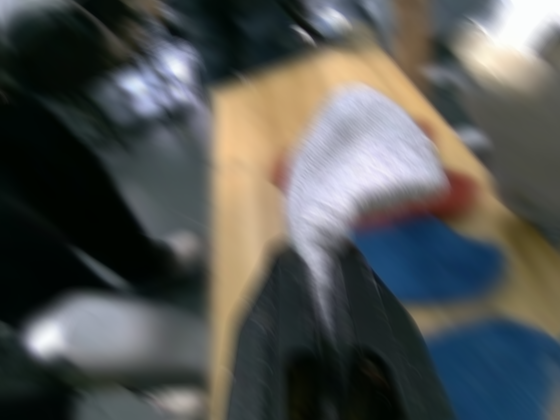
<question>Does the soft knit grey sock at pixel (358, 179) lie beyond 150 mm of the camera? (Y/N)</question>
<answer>N</answer>
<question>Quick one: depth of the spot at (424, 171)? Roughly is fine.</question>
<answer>86 mm</answer>
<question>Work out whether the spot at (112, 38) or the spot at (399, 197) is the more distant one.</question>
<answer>the spot at (112, 38)</answer>
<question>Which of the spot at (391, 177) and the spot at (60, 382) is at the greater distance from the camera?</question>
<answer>the spot at (60, 382)</answer>
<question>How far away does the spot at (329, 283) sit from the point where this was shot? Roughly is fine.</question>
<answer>72 mm</answer>
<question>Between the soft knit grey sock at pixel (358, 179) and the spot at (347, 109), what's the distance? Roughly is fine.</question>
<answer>30 mm</answer>
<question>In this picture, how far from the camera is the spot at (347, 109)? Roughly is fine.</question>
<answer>103 mm</answer>
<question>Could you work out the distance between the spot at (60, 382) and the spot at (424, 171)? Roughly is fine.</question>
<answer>397 mm</answer>
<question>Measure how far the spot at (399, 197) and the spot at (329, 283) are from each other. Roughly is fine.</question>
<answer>28 mm</answer>
